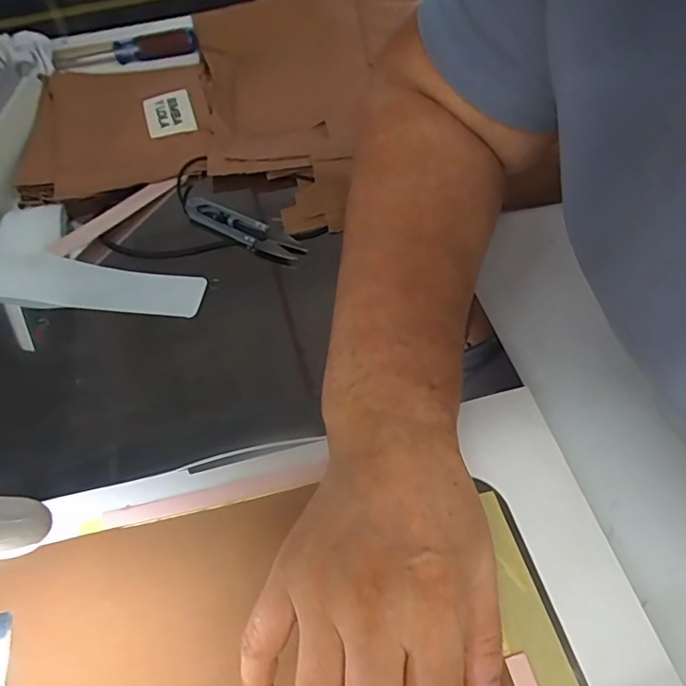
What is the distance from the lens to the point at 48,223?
435mm

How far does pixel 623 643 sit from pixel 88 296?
37.4 centimetres

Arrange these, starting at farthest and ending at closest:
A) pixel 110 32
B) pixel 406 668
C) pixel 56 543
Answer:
pixel 110 32 → pixel 56 543 → pixel 406 668

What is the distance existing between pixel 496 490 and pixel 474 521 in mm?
64

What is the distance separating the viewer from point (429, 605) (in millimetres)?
204

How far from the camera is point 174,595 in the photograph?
0.875 ft

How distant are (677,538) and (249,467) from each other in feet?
0.783

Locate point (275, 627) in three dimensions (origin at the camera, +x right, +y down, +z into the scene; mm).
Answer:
(-27, 114, 218)

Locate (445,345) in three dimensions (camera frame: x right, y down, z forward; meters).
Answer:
(0.050, 0.001, 0.265)

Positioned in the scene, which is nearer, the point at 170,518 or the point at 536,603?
the point at 536,603

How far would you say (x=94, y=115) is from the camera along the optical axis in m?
0.510

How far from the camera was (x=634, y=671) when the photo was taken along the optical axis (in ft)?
0.809

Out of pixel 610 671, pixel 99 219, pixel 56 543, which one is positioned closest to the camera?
pixel 610 671

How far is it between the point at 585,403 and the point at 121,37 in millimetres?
588

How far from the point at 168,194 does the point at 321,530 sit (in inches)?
12.67

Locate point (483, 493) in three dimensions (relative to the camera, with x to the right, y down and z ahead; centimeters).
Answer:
(7.6, 8.1, 29.3)

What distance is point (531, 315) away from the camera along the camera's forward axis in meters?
0.386

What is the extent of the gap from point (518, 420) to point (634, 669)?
0.127 metres

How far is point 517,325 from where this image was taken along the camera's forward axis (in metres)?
0.383

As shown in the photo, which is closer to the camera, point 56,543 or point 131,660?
point 131,660

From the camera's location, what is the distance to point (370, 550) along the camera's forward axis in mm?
219

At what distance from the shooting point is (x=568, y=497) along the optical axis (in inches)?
11.47
